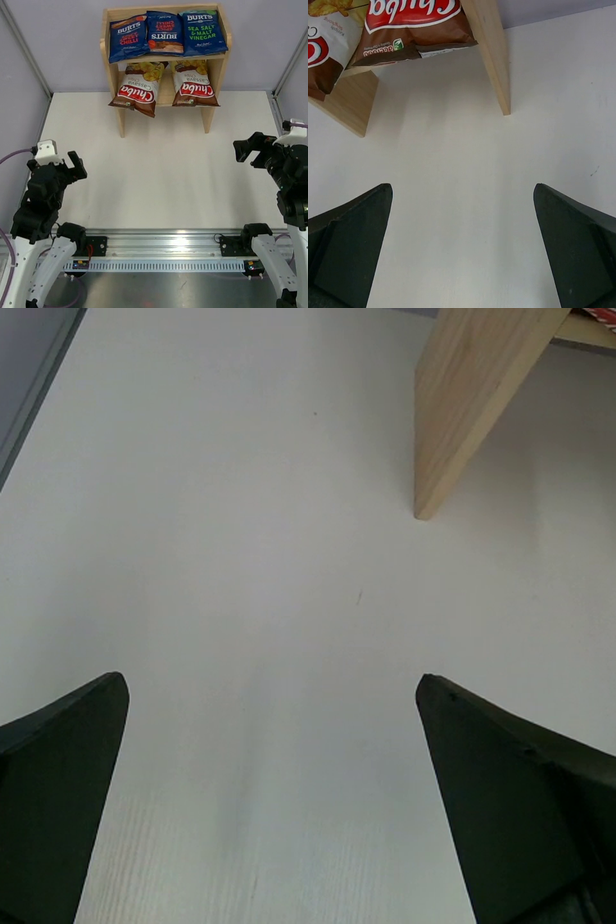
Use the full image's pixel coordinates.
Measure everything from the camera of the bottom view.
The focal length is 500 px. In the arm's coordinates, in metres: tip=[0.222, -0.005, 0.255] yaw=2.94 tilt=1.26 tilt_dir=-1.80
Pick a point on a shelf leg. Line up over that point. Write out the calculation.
Shelf leg: pixel (467, 404)
Going straight down, the gripper lands at: (246, 772)
Offset right in the picture ≈ 0.157 m
Offset up in the picture ≈ 0.262 m
Picture right, in the arm's axes = (cos(yaw), sin(yaw)) = (cos(2.94), sin(2.94)) = (-0.980, 0.200)
Picture up, in the arm's axes = (-sin(yaw), cos(yaw)) = (-0.200, -0.980)
Move = offset right · picture right + offset up · picture up = 0.157 · (-0.980, 0.200) + 0.262 · (-0.200, -0.980) = (-0.206, -0.225) m
Goal = tip + move = (0.222, -0.005) + (-0.206, -0.225) = (0.016, -0.230) m
Distance to move = √((-0.206)² + (-0.225)²) = 0.305 m
Already lined up (within 0.02 m)? 0.305 ≥ 0.02, so no
